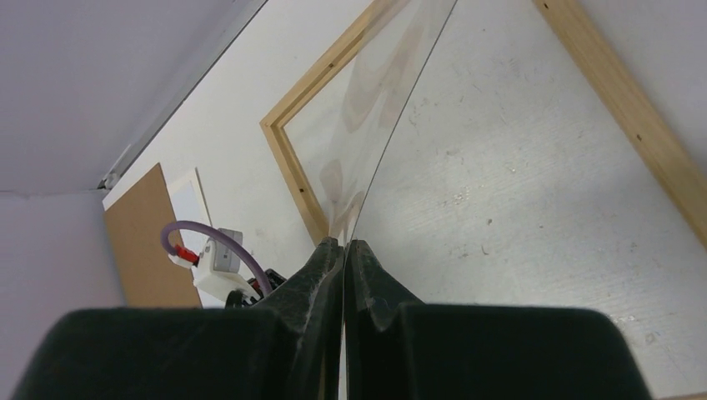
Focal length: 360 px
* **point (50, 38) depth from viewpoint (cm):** 43.6
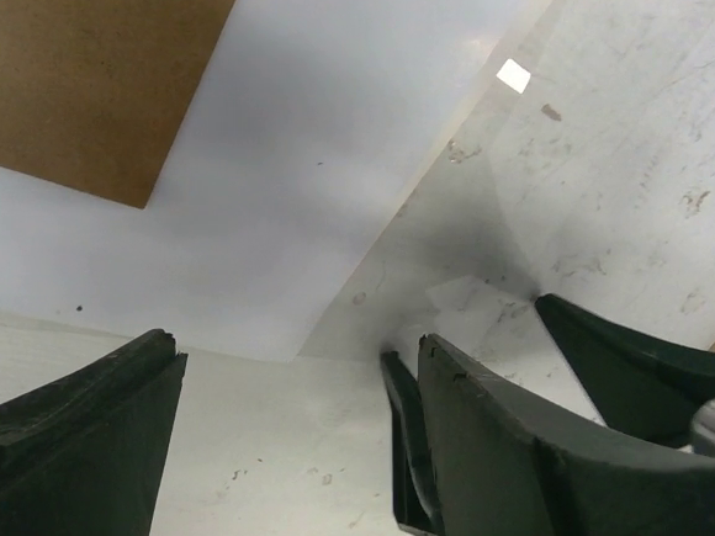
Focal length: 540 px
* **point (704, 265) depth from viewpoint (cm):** 33.3
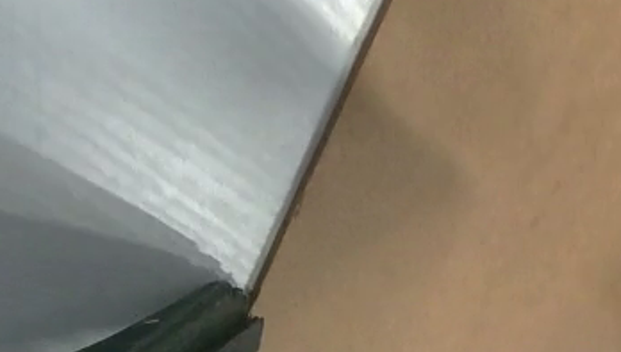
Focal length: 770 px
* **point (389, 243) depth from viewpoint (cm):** 17.3
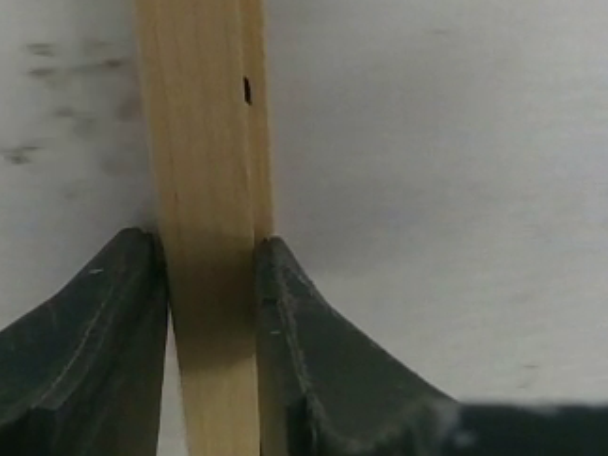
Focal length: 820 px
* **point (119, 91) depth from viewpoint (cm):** 13.3
